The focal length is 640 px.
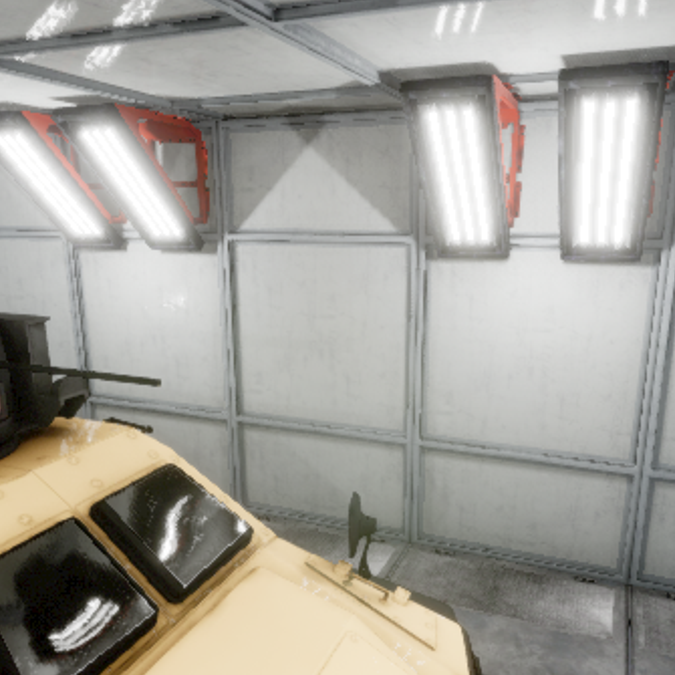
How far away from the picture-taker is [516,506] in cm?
579

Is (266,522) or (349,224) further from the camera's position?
(266,522)

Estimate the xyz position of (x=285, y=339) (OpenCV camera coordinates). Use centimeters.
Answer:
(-51, 4, 647)

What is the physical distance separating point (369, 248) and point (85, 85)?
2576 mm

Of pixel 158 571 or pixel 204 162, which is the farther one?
pixel 204 162

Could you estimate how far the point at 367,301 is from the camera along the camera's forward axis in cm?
604

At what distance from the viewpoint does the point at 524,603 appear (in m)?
5.18

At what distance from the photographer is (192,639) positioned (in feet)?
7.77

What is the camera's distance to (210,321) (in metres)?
6.79

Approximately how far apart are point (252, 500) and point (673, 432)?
4.23 m

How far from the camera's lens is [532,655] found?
14.9 ft

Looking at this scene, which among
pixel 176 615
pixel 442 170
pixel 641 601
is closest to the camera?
pixel 176 615

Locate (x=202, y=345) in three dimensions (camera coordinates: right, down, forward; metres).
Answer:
(-1.42, 0.11, 6.88)

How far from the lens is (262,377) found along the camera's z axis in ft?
21.8

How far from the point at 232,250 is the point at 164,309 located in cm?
109

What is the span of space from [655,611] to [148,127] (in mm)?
6273

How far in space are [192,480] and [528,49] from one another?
9.92 ft

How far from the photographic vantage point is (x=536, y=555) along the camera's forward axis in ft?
19.0

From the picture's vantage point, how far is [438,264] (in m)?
5.72

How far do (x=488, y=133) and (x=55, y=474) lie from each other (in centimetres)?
348

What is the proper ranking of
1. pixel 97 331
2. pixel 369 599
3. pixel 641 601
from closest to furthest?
pixel 369 599
pixel 641 601
pixel 97 331

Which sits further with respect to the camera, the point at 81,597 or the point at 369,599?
the point at 369,599

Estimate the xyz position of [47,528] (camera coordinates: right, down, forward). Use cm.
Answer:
(-111, 74, 246)
